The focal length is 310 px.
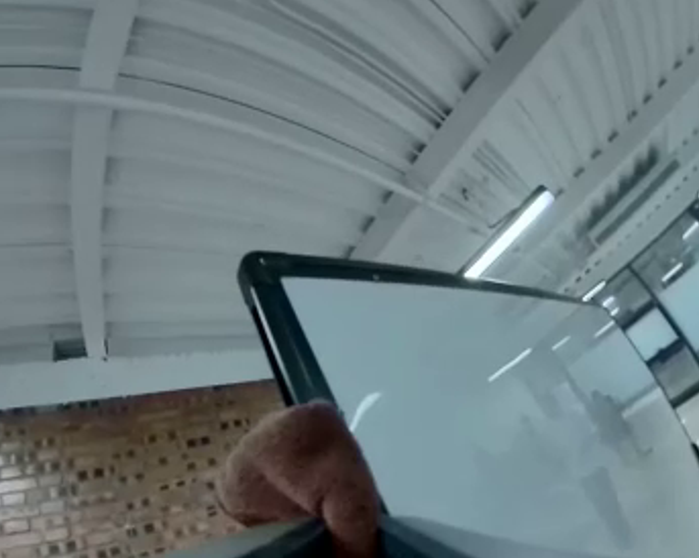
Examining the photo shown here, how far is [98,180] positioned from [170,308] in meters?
0.85

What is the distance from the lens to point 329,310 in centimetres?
17.6

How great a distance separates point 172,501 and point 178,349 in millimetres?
898

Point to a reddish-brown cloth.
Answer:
(300,459)

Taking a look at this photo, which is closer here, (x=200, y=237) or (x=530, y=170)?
(x=200, y=237)

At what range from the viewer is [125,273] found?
131.0cm

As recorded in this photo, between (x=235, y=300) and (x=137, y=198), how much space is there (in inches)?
32.67

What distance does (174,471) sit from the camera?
1.06m

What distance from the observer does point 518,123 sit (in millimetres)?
1753

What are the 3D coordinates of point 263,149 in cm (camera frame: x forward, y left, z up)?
(128.3, 34.2, 54.3)

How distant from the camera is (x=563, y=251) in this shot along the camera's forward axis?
3.51 m

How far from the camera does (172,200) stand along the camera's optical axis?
4.021 feet

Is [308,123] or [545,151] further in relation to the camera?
[545,151]

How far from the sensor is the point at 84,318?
1.13 metres

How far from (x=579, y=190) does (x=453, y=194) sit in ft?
4.59

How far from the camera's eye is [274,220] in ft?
5.14

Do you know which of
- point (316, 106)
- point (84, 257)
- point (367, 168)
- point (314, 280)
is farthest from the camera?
point (367, 168)

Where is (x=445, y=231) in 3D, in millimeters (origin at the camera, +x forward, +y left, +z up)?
(2208, -664, 349)
